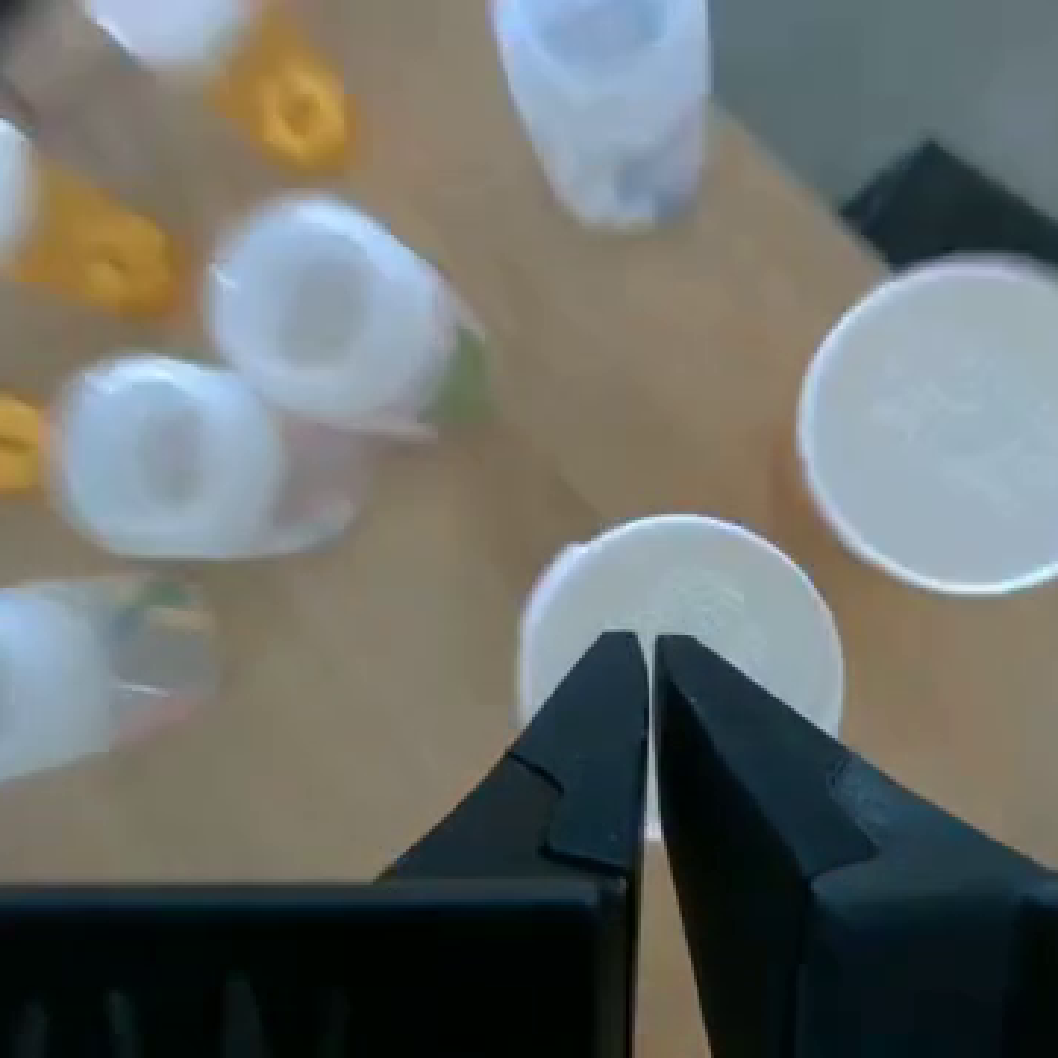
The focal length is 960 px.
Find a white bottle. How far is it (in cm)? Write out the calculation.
Location: (198, 474)
Edge pixels: (205, 560), (213, 369)
Apparent size = √((213 − 205)² + (560 − 369)²) = 191 px
Actual size ≈ 3.1 cm
Distance = focal length × actual size / apparent size = 960 × 3.1 / 191 = 15.6 cm
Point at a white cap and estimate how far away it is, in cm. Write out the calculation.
Location: (980, 415)
Edge pixels: (977, 257), (977, 592)
Apparent size = 592 − 257 = 335 px
Actual size ≈ 4.6 cm
Distance = focal length × actual size / apparent size = 960 × 4.6 / 335 = 13.2 cm
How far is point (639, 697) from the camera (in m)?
0.09
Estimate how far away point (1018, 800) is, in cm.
19.3
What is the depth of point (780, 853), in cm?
6.5
